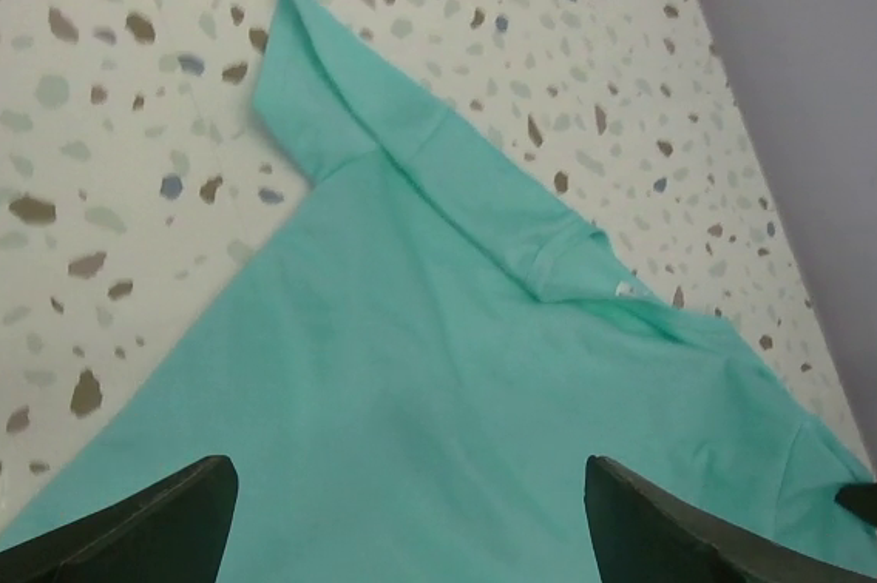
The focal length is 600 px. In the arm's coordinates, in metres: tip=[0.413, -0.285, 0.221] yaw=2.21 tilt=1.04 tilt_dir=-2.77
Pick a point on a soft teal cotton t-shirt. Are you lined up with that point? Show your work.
Soft teal cotton t-shirt: at (408, 375)
Going straight down, the gripper lands at: (262, 460)
Error right in the picture ≈ 0.091 m
Error up in the picture ≈ 0.056 m
Picture right, in the arm's axes = (cos(yaw), sin(yaw)) = (cos(2.21), sin(2.21)) = (-0.597, 0.803)
Picture up, in the arm's axes = (-sin(yaw), cos(yaw)) = (-0.803, -0.597)
Move = error right × picture right + error up × picture up = 0.091 × (-0.597, 0.803) + 0.056 × (-0.803, -0.597) = (-0.099, 0.040) m
Target = tip + move = (0.413, -0.285) + (-0.099, 0.040) = (0.314, -0.245) m
Distance to move = √((-0.099)² + 0.040²) = 0.107 m
Lined up (within 0.02 m)? 0.107 ≥ 0.02, so no
